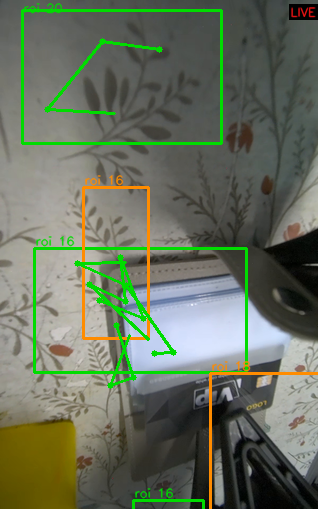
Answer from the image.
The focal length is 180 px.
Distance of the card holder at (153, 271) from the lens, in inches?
3.3
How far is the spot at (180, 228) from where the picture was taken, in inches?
3.3
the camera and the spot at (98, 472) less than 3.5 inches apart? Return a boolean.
False
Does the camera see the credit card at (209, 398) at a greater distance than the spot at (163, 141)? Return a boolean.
True
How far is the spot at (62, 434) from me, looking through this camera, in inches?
3.9
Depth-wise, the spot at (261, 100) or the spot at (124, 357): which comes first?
spot at (261, 100)
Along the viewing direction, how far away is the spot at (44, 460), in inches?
3.4
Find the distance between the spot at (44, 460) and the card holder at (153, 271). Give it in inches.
4.2
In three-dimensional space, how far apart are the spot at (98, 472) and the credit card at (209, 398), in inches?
4.2
